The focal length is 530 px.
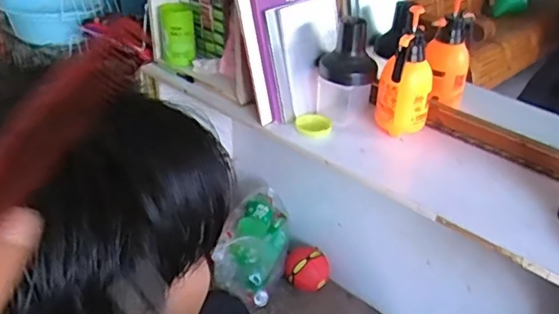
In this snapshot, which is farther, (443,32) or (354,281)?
(354,281)

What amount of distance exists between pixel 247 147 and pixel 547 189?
3.508ft

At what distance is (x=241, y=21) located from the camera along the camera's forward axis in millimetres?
1295

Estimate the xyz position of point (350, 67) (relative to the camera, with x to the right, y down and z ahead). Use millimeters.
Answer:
(180, -222, 1336)

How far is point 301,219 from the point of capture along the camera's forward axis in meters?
1.89

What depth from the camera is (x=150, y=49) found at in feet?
5.49

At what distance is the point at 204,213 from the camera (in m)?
0.35

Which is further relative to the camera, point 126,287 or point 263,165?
point 263,165

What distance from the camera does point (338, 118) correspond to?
1.37m

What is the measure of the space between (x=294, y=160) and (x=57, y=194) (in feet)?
4.88

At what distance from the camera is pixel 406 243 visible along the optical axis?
5.178 feet

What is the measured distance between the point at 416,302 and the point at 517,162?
63.1cm

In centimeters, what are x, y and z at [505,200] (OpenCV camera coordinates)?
(51.3, 9.8, 115.0)

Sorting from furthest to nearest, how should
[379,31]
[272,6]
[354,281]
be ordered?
[354,281] > [379,31] > [272,6]

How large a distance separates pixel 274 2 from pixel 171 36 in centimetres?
39.0

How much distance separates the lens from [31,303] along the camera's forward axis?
0.27 m

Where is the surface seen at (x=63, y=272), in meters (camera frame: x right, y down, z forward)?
(-0.106, 0.058, 0.271)

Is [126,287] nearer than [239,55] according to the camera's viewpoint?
Yes

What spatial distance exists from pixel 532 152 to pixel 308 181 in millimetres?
742

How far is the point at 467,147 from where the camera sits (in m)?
1.26

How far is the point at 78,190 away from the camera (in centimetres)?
27.4

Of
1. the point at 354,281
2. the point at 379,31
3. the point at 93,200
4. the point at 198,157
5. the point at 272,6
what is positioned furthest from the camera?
the point at 354,281

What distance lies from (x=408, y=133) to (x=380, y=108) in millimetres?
96
